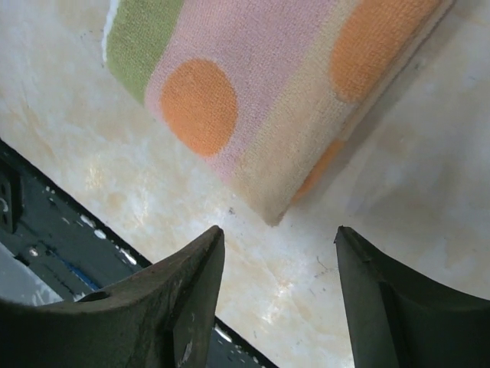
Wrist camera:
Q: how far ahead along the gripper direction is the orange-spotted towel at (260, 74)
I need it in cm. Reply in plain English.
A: The forward distance from the fingertips along the gripper's axis to the orange-spotted towel is 4.3 centimeters.
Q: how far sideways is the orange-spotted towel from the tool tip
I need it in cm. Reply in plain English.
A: Centering the tool tip on the orange-spotted towel calls for a sideways translation of 0.9 centimeters to the left.
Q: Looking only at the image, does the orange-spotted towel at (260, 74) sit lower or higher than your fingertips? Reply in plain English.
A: The orange-spotted towel at (260, 74) is higher in the image.
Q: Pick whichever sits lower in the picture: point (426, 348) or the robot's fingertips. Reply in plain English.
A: In the picture, point (426, 348) appears lower than the robot's fingertips.
